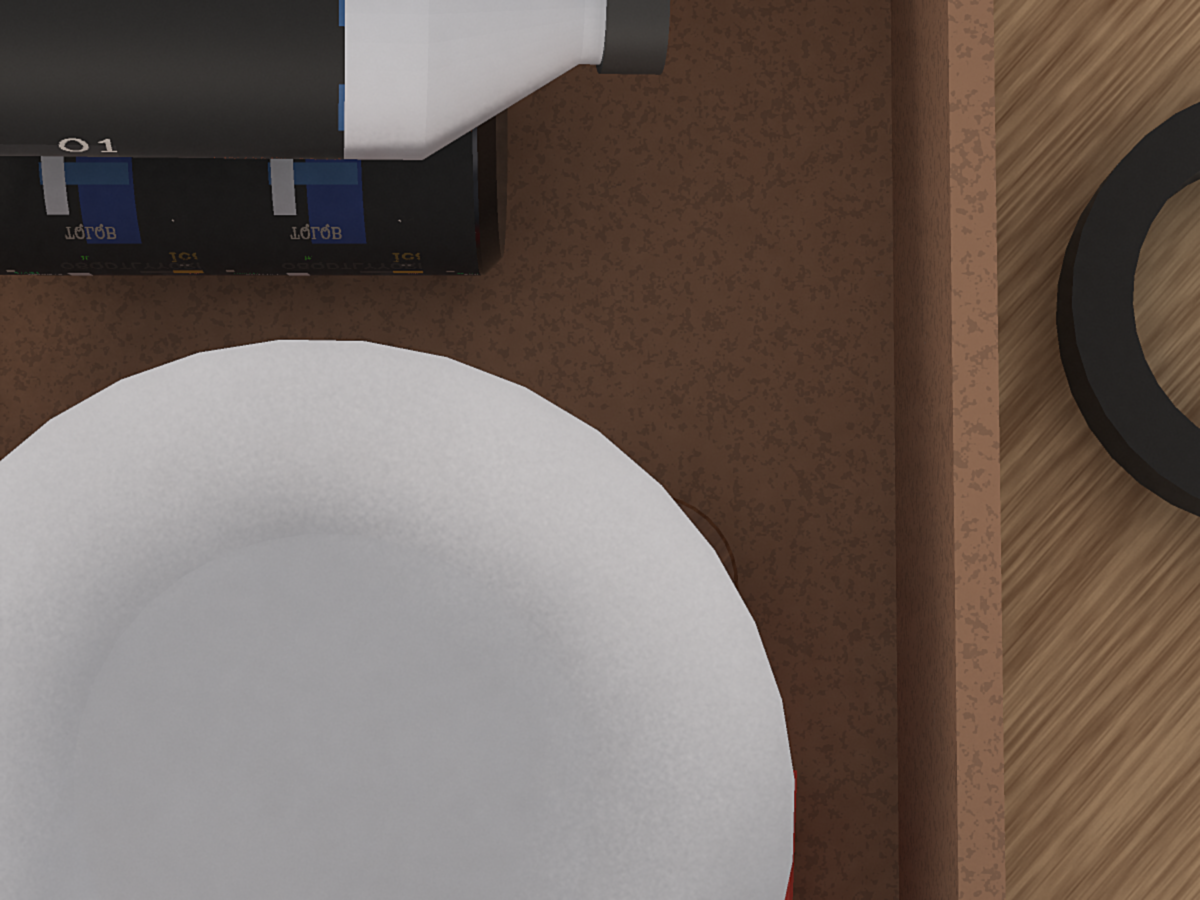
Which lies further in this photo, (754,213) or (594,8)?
(754,213)

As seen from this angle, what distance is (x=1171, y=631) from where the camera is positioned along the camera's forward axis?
0.65 metres

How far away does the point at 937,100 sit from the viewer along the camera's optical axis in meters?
0.57

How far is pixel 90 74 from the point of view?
536 mm

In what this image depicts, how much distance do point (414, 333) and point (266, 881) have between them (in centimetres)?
15.3

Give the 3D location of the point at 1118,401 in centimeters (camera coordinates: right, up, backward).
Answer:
(12.1, 1.1, -63.6)

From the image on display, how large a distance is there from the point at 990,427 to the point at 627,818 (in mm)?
109

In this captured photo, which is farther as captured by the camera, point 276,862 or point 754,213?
point 754,213

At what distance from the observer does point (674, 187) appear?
664 mm

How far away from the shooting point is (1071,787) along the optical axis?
65.0 cm

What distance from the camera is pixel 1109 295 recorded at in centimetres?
63.9

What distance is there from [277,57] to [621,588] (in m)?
0.13

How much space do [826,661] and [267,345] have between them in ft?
0.59

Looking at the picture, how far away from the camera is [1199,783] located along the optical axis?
650 mm

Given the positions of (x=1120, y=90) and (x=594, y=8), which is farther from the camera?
(x=1120, y=90)

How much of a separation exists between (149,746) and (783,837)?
132 millimetres

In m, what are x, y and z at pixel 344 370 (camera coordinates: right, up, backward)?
(-0.051, 0.016, -0.540)

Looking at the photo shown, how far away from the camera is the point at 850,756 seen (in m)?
0.65

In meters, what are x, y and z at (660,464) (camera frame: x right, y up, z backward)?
(0.015, -0.004, -0.657)

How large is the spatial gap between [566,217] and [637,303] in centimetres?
2.7

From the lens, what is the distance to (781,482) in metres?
0.66
